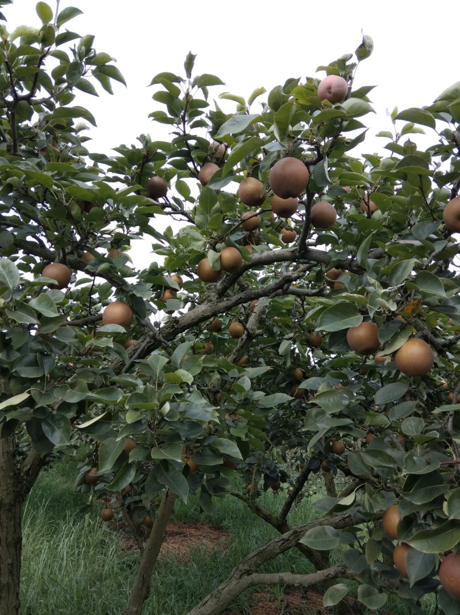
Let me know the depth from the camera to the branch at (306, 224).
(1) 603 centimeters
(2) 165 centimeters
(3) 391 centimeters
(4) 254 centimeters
(2) 165 centimeters
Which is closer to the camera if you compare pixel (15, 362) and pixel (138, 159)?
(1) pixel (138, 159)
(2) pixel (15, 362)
(2) pixel (15, 362)
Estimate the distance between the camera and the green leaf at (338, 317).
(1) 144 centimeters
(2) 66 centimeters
(1) 144 centimeters
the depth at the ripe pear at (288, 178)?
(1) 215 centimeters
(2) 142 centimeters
(2) 142 centimeters
